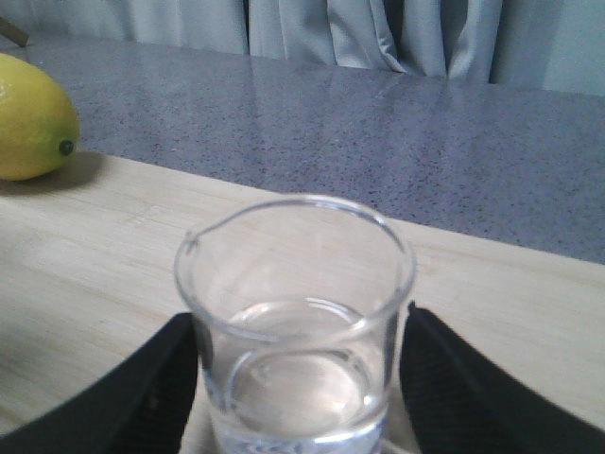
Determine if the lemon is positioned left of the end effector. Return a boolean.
True

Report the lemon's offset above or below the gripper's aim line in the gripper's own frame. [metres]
Viewed through the wrist-mounted camera, the lemon is displaced vertically from the gripper's boresight by 0.036 m up.

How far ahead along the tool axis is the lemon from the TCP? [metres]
Only counting the approach direction, the lemon is forward of the fingertip plane by 0.133 m.

